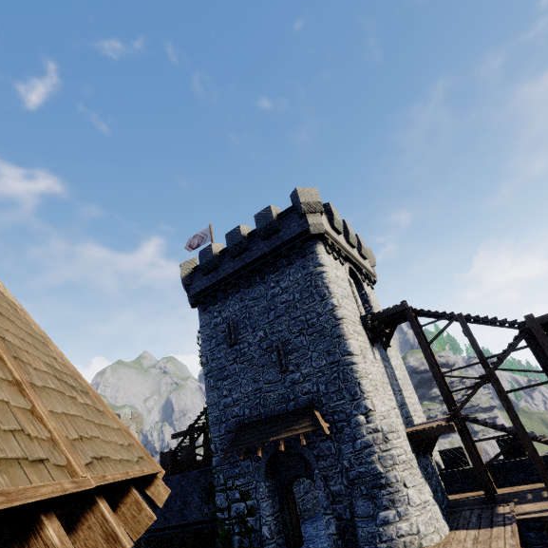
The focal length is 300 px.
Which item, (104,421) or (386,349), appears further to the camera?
(386,349)

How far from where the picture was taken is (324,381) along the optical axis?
14.5 m

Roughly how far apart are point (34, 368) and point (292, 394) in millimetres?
13283

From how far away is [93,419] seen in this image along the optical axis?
4102 mm

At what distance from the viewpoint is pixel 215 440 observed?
56.2 feet

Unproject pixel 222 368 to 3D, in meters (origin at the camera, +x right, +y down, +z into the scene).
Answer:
(-3.03, 5.67, 18.38)

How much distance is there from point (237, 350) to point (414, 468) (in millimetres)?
10392

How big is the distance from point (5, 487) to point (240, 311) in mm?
17321

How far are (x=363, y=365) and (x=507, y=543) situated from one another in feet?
23.4

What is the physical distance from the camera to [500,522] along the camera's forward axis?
10.8m

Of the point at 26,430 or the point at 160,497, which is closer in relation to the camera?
the point at 26,430

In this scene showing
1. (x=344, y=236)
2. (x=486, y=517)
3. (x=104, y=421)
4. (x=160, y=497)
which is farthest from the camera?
(x=344, y=236)

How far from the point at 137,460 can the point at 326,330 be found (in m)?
11.6

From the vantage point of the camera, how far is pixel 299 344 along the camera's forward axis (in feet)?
52.0

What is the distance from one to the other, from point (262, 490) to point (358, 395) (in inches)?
260

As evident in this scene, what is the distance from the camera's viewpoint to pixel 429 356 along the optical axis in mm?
16033

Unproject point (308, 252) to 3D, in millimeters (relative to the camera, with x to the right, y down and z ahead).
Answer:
(1992, -1223, 17264)

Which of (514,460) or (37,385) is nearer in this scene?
(37,385)

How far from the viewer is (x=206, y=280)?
68.4 ft

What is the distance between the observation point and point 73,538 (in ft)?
8.70

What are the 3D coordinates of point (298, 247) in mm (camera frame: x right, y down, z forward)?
(1457, -1499, 17347)

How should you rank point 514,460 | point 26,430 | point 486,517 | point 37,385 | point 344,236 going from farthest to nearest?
point 344,236 → point 514,460 → point 486,517 → point 37,385 → point 26,430

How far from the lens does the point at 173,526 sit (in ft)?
62.6
